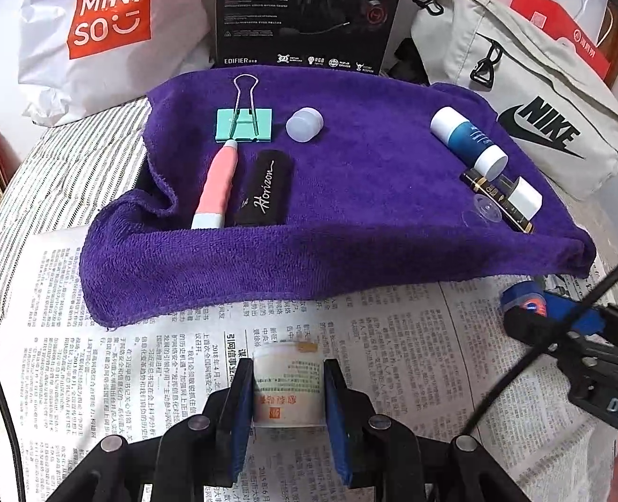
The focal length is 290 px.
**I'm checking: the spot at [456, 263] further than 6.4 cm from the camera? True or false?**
true

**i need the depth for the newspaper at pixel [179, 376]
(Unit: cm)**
11.2

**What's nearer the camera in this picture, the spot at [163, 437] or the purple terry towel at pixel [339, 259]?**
spot at [163, 437]

